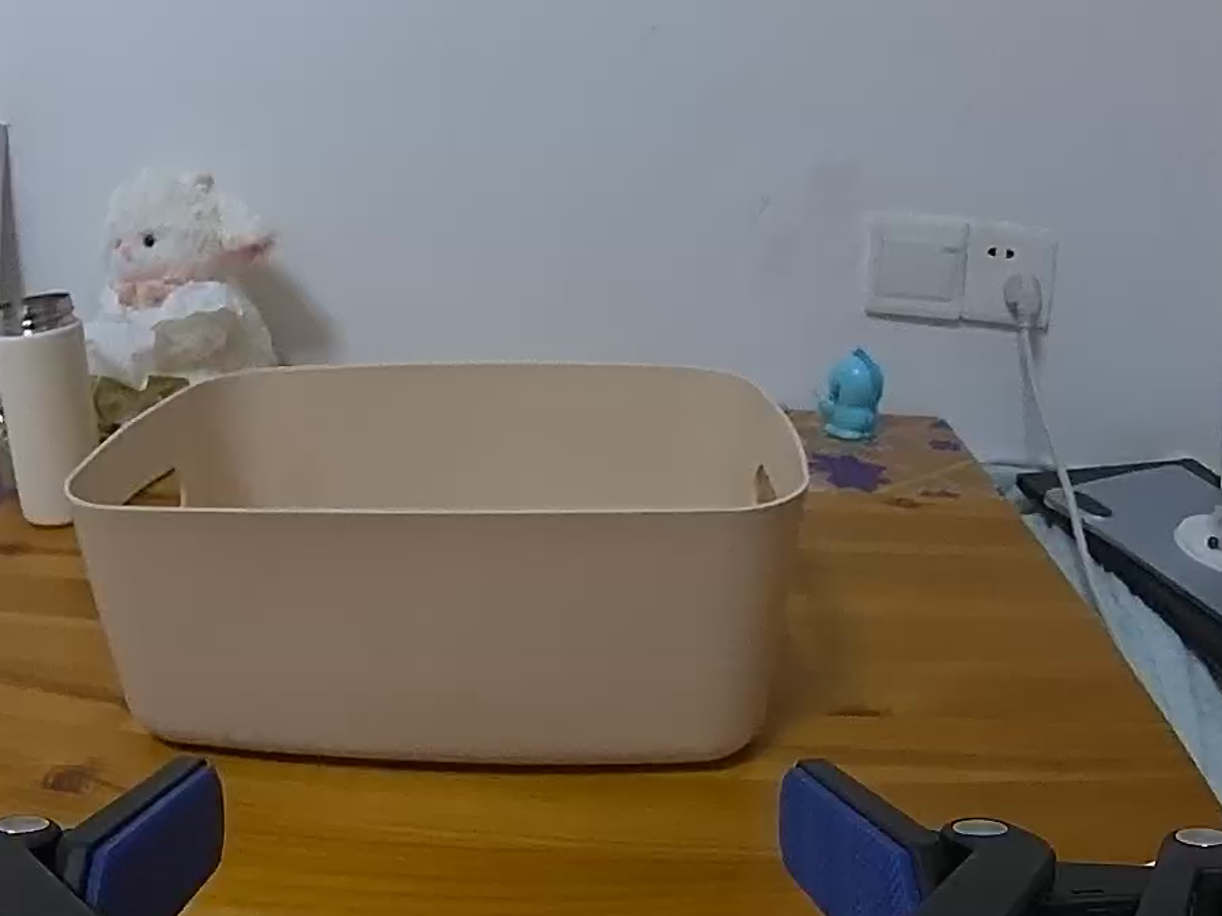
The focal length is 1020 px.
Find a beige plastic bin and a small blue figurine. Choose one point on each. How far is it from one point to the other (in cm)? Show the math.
Beige plastic bin: pixel (449, 561), depth ≈ 34.5 cm
Small blue figurine: pixel (849, 402), depth ≈ 75.9 cm
Gap in the image plane ≈ 30.2 cm
Depth gap = 75.9 − 34.5 = 41.4 cm
Distance = √(gap in the image plane² + depth gap²) = √(30.2² + 41.4²) = 51.2 cm
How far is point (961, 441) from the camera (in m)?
0.77
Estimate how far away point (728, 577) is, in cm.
34.7
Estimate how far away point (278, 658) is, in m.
0.37
